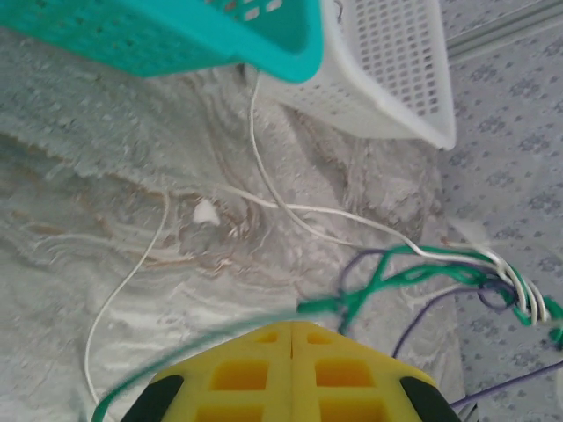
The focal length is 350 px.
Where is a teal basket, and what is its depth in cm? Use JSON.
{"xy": [142, 37], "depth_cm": 14.5}
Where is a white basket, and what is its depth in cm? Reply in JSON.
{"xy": [361, 96], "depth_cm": 22.1}
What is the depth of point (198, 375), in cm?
6.4
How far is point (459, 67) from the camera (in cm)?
75.9
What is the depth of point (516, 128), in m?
0.679
